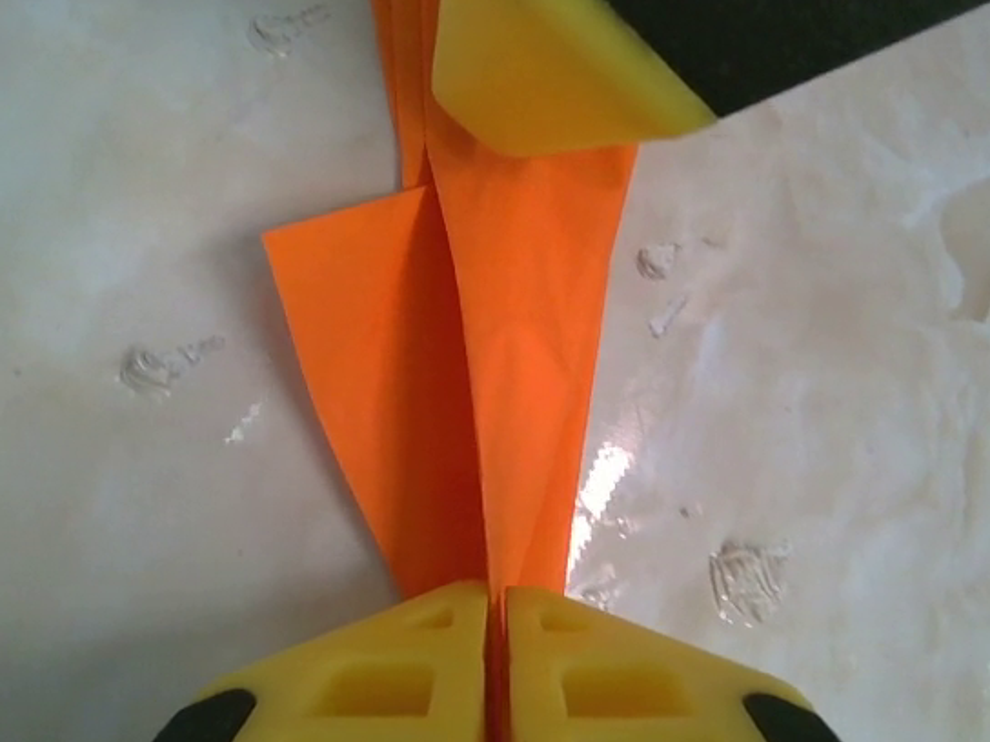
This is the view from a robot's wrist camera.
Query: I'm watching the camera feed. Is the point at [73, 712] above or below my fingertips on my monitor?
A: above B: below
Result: B: below
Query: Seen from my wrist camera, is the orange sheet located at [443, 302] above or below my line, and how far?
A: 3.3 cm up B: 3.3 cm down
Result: A: 3.3 cm up
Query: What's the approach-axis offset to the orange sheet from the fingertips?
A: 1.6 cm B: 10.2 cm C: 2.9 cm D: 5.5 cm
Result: C: 2.9 cm
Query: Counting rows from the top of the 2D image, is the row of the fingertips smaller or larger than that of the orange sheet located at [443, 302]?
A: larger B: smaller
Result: A: larger
